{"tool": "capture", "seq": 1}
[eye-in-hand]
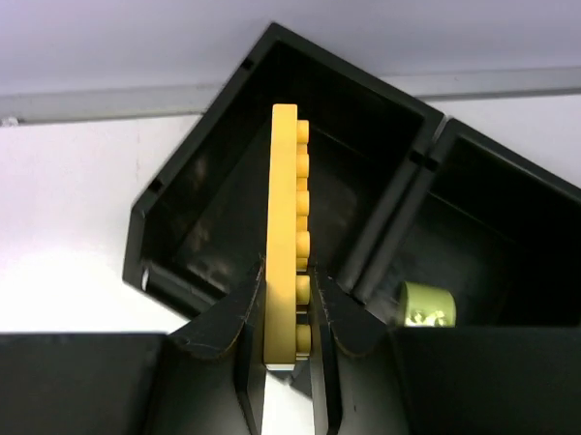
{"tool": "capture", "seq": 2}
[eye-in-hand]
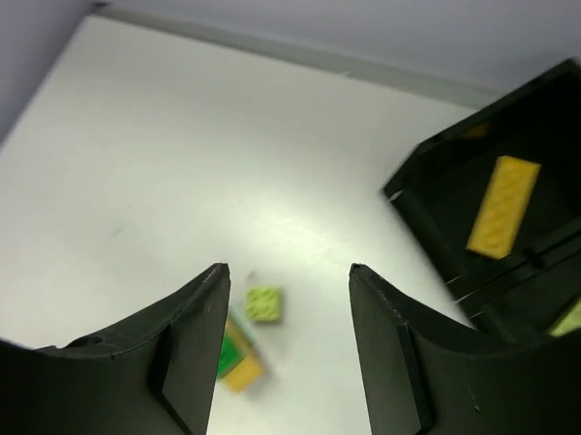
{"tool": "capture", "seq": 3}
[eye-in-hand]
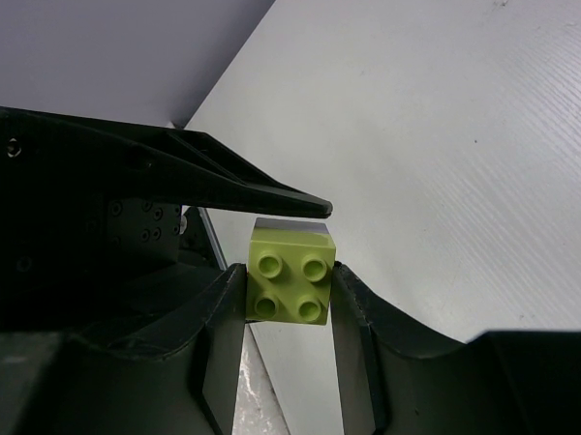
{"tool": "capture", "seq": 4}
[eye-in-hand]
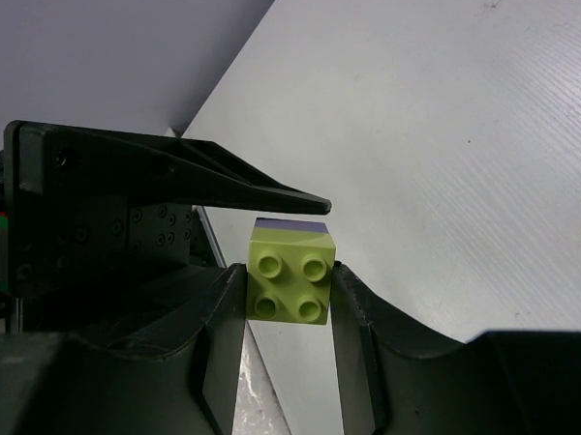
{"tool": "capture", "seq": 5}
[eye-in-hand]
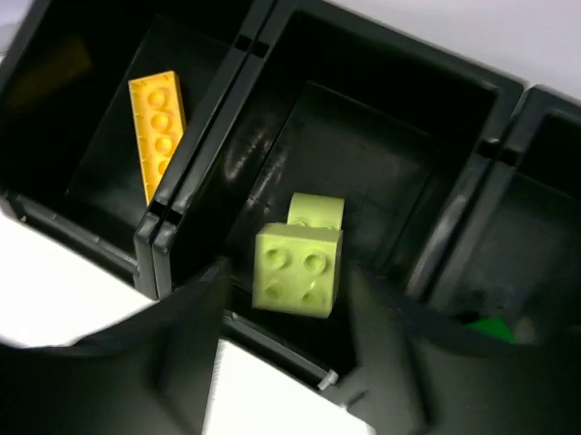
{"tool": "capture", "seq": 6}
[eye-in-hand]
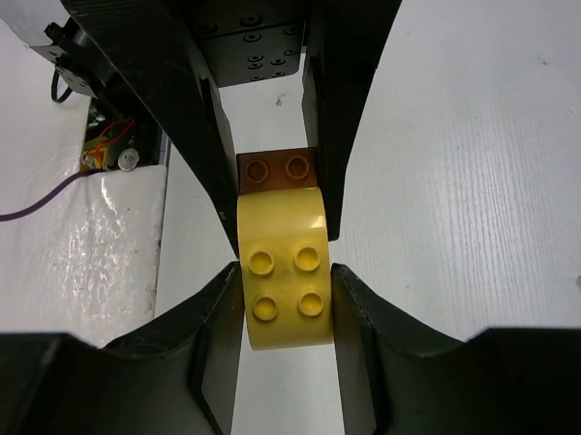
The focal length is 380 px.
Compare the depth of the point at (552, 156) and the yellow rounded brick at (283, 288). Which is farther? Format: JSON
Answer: {"value": "point at (552, 156)"}
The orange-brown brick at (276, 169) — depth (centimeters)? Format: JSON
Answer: {"value_cm": 14.8}
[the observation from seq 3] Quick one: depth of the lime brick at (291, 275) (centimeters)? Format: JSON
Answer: {"value_cm": 13.8}
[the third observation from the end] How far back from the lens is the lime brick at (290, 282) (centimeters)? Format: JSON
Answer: {"value_cm": 13.7}
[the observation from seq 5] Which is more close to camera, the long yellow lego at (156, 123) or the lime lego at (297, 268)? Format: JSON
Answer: {"value": "lime lego"}
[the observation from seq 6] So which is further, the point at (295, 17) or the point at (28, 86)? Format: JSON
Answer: {"value": "point at (28, 86)"}
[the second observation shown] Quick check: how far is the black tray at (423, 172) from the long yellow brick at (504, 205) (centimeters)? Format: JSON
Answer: {"value_cm": 7.9}
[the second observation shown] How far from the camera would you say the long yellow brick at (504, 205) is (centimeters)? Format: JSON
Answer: {"value_cm": 34.6}
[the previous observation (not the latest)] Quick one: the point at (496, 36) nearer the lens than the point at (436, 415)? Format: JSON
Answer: {"value": false}
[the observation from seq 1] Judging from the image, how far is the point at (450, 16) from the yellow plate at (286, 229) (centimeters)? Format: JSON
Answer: {"value_cm": 27.0}
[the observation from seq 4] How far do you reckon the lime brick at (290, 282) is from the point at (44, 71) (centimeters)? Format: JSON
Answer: {"value_cm": 58.8}
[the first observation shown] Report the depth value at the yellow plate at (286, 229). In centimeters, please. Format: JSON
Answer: {"value_cm": 12.6}
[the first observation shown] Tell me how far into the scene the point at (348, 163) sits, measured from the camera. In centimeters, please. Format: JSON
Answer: {"value_cm": 29.1}
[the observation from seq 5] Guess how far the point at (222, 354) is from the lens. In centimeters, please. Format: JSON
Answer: {"value_cm": 24.6}
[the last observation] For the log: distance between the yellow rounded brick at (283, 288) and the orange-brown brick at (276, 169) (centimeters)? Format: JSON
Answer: {"value_cm": 4.6}
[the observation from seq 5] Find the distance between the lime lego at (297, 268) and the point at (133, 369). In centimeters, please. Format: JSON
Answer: {"value_cm": 14.3}
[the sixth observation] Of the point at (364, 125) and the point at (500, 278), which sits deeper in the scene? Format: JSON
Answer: {"value": "point at (364, 125)"}
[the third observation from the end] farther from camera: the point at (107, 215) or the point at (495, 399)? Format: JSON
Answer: {"value": "point at (107, 215)"}
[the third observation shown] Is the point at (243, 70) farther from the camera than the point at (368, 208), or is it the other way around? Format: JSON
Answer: {"value": "point at (243, 70)"}
